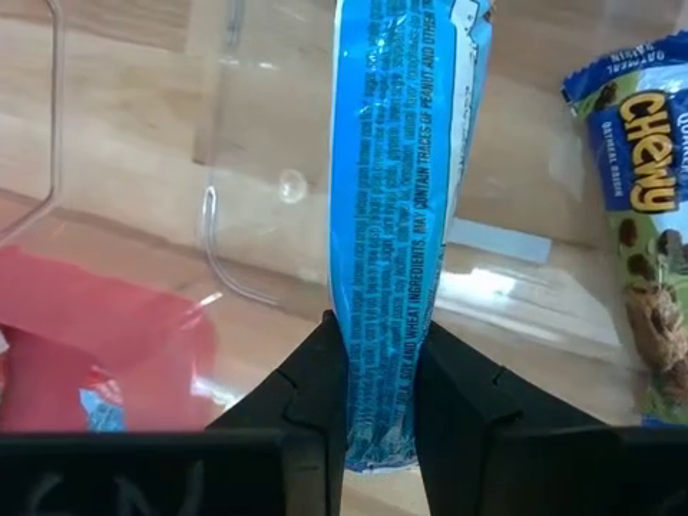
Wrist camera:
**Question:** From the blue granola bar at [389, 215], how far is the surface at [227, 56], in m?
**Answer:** 0.138m.

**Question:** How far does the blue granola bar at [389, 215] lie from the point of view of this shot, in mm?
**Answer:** 82mm.

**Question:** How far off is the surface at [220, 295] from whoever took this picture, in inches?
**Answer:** 8.4in.

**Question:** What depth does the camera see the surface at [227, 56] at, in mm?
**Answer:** 186mm.

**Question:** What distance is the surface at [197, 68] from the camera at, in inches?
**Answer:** 7.5in.

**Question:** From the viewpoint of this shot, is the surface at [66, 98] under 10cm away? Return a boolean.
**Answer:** False

